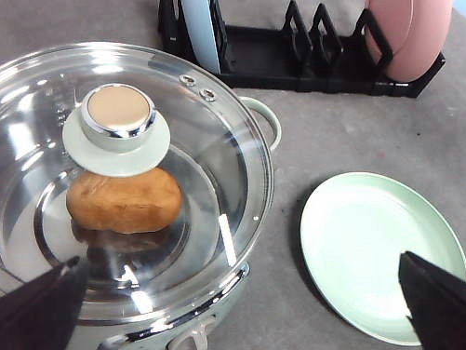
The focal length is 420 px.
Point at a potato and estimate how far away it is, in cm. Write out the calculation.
Pixel: (140, 203)
Edge pixels: (67, 204), (180, 198)
Apparent size = sqrt((180 - 67)^2 + (204 - 198)^2) = 113 px
Real size: about 9.4 cm
Distance from the camera = focal length * real size / apparent size = 420 * 9.4 / 113 = 34.9 cm
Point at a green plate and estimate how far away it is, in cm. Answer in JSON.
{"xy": [362, 219], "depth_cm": 52.1}
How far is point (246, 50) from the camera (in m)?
0.645
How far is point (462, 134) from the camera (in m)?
0.670
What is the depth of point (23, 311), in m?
0.090
